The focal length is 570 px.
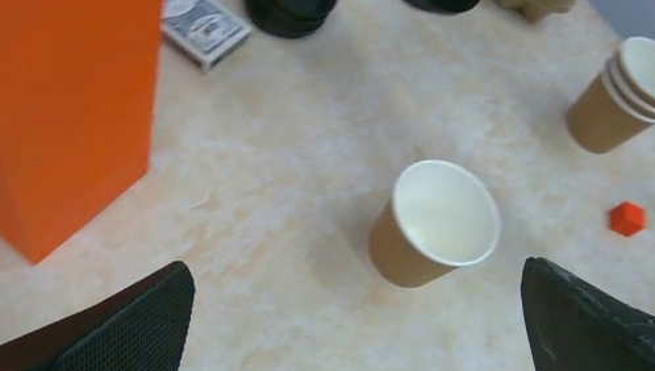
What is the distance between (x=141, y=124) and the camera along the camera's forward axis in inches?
15.47

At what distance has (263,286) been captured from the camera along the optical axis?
446 mm

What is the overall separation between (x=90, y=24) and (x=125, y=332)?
0.210 meters

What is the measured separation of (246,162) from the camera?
1.630 ft

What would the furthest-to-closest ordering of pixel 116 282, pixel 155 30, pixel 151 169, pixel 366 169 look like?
pixel 366 169, pixel 151 169, pixel 116 282, pixel 155 30

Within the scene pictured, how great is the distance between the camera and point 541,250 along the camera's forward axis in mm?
549

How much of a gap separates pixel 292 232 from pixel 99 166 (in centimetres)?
16.2

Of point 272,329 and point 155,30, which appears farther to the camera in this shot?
point 272,329

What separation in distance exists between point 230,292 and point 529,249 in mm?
294

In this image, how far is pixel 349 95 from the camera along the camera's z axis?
1.879ft

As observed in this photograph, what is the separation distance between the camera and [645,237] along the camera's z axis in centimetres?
60.4

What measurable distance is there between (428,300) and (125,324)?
40.3cm

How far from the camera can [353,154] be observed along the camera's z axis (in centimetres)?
53.7

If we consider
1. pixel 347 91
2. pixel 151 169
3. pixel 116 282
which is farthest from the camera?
pixel 347 91

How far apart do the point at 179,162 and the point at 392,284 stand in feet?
0.674

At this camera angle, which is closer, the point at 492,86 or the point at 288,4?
the point at 288,4

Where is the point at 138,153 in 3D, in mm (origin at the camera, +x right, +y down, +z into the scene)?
(-137, -23, 422)

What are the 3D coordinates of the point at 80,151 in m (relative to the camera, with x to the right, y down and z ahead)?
(-0.147, -0.020, 0.347)

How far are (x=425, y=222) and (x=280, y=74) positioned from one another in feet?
0.676

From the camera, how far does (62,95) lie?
0.966 ft

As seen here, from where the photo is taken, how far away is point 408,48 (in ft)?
2.084

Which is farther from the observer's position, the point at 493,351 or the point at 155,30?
the point at 493,351

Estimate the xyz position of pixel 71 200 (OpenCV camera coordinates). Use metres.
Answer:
(-0.167, 0.010, 0.379)
